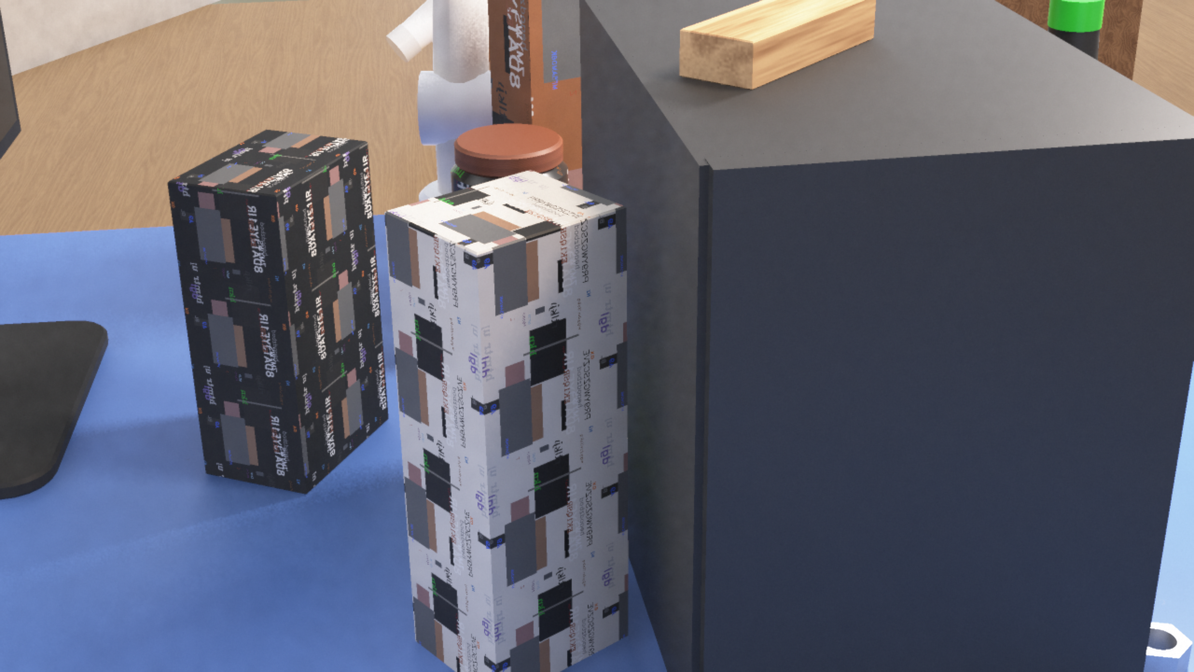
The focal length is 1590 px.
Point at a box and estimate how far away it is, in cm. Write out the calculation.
Position in the image: (282, 306)
Edge pixels: (265, 130), (292, 491)
Span in the image = sqrt((292 - 265)**2 + (491 - 130)**2) = 362 px
True span ~ 19.9 cm
Distance = focal length * true span / span in the image = 1590 * 19.9 / 362 = 87.4 cm
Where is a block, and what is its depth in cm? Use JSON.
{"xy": [772, 39], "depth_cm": 65.7}
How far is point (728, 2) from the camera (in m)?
0.796
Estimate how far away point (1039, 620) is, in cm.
67.3
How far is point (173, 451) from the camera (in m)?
0.914
